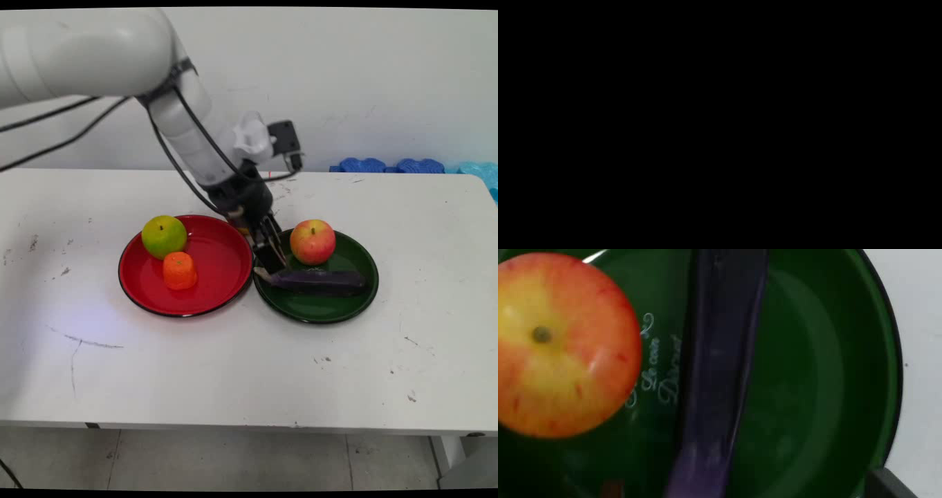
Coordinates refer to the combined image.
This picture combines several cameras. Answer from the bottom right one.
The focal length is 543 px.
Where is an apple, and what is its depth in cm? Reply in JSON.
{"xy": [547, 344], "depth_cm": 24.0}
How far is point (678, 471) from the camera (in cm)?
26.3
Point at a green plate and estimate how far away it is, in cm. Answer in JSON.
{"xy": [817, 437], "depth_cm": 29.5}
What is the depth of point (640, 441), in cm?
30.1
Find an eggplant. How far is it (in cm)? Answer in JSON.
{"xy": [713, 393], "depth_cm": 26.6}
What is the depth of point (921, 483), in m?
0.304
